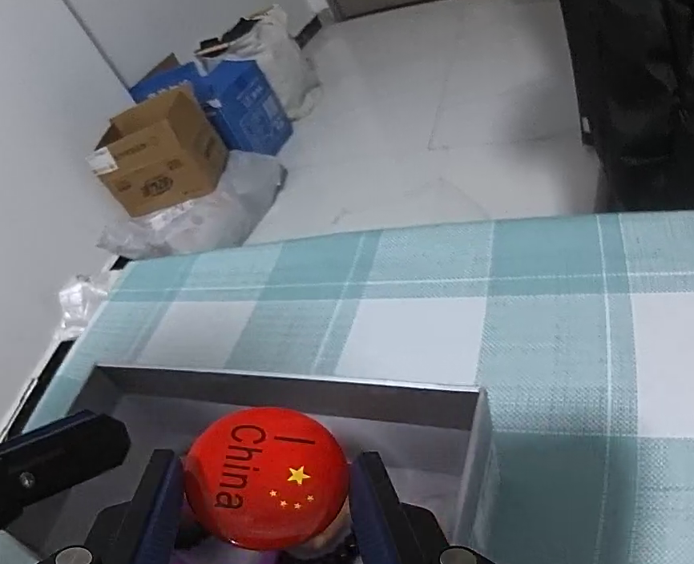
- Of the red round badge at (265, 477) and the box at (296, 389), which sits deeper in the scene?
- The box.
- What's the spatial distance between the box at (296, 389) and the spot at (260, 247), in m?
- 0.191 m.
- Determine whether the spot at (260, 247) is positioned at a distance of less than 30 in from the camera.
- Yes.
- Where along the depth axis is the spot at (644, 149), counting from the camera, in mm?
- 335 mm.
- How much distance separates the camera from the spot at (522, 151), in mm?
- 1043 mm.
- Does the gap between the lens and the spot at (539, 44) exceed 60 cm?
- Yes.
